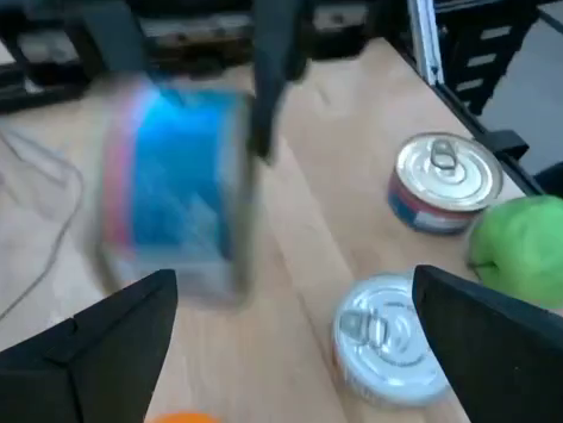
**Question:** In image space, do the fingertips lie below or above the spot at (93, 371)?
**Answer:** Above.

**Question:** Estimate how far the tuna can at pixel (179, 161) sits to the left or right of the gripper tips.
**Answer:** Left: 1.3in.

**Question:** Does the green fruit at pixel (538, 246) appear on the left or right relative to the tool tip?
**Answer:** Right.

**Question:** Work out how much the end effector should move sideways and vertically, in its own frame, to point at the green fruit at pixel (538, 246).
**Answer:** Right: 6.6in; down: 1.9in.

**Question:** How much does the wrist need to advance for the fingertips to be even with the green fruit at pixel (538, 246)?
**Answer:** 4.9in.

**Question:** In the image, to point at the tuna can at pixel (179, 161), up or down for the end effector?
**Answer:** Up.

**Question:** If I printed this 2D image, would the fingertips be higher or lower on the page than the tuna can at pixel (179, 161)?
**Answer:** Lower.

